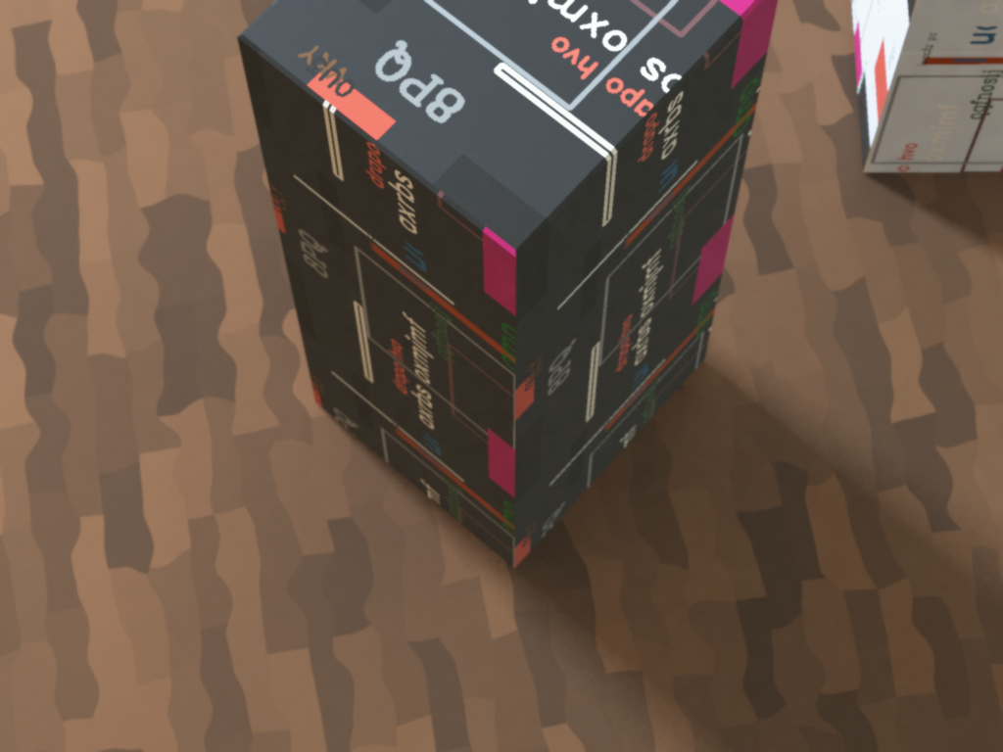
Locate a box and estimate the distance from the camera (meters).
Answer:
(503, 225), 0.414 meters

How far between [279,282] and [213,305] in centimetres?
1.9

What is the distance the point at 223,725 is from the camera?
57.2cm

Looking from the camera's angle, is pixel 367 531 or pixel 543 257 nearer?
pixel 543 257

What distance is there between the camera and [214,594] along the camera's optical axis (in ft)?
1.92

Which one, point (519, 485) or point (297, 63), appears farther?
point (519, 485)

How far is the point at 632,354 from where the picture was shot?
0.54 m

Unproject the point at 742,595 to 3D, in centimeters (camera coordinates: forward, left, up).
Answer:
(58.4, -6.1, -5.5)

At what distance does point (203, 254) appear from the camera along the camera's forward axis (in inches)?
24.40

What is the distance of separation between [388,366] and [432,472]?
52 mm

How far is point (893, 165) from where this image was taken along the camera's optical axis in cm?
62.4

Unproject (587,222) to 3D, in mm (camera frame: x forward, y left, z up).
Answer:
(435, -16, 29)

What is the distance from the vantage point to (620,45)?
42.8 centimetres

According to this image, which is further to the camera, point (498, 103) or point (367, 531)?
point (367, 531)

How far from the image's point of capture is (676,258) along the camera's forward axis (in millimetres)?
510

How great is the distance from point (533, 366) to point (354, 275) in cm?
4.7

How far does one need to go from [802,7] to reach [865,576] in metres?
0.17

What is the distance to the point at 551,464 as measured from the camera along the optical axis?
1.783ft
